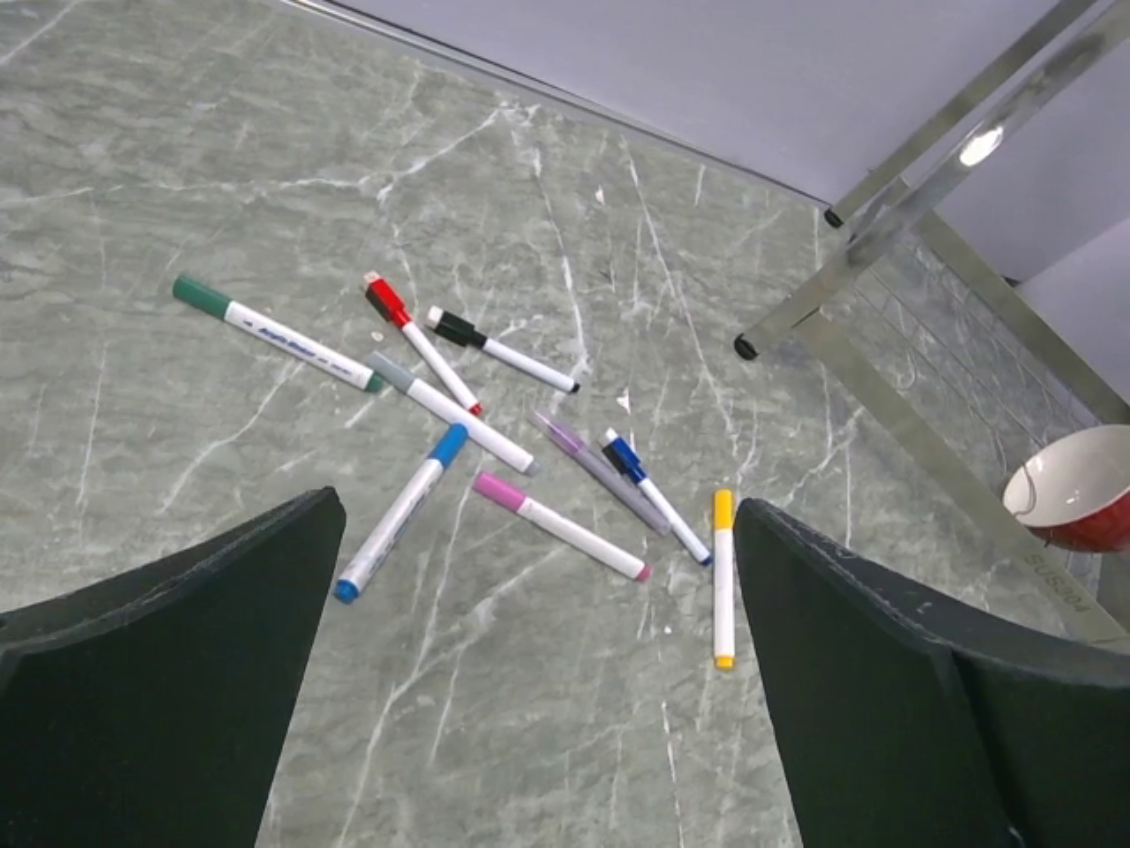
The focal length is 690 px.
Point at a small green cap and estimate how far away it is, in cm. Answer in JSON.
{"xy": [195, 292], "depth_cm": 38.0}
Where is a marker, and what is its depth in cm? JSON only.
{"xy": [488, 484], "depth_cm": 41.0}
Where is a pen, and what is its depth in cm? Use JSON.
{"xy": [401, 378], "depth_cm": 41.4}
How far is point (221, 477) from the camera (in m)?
0.351
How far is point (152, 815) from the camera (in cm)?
8.4
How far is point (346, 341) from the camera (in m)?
0.417
